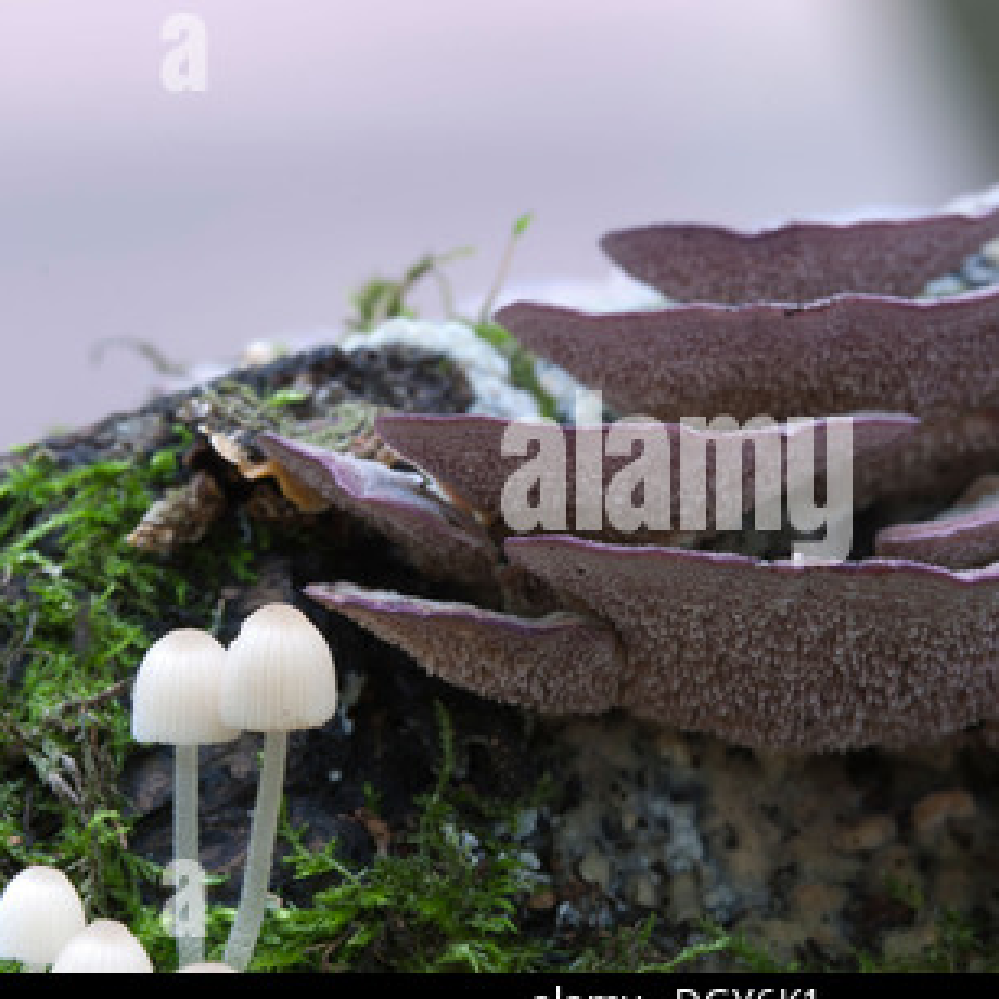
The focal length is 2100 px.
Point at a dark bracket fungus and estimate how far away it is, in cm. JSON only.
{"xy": [815, 349], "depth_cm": 19.3}
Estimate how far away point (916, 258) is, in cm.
20.5
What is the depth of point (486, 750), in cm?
20.2
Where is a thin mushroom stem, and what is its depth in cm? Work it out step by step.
Position in the image: (258, 854)
Edges: (239, 968), (281, 733)
Size in the image = √((281 - 239)² + (968 - 733)²) = 239 px
Physical size ≈ 2.0 cm
Depth = focal length × physical size / size in the image = 2100 × 2.0 / 239 = 17.6 cm
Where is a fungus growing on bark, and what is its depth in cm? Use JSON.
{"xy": [893, 636], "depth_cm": 18.7}
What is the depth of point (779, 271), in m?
0.203
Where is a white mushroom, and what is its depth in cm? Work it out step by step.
Position in the image: (274, 711)
Edges: (242, 968), (287, 606)
Size in the image = √((287 - 242)² + (968 - 606)²) = 365 px
Physical size ≈ 2.9 cm
Depth = focal length × physical size / size in the image = 2100 × 2.9 / 365 = 16.7 cm
